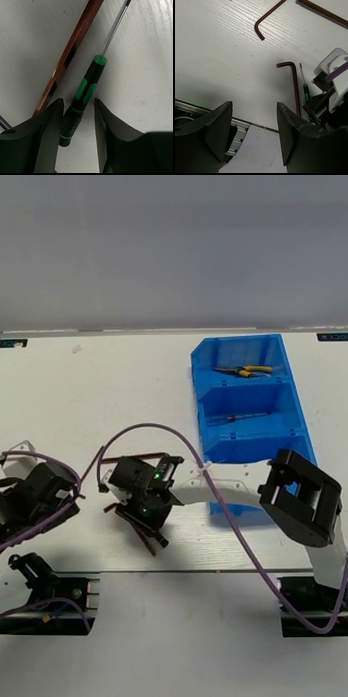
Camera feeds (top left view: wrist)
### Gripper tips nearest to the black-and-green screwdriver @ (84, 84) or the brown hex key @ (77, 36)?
The black-and-green screwdriver.

